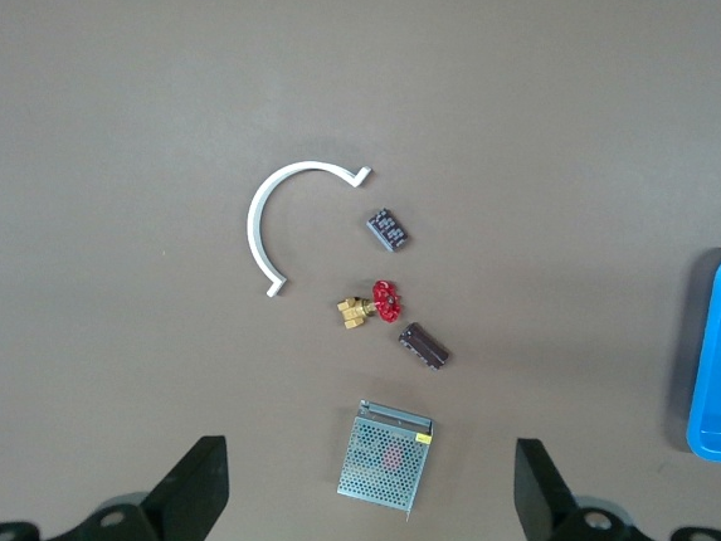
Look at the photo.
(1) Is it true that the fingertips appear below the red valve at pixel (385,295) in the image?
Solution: yes
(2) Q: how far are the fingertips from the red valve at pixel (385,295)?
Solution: 41.9 centimeters
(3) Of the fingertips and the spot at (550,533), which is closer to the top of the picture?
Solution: the fingertips
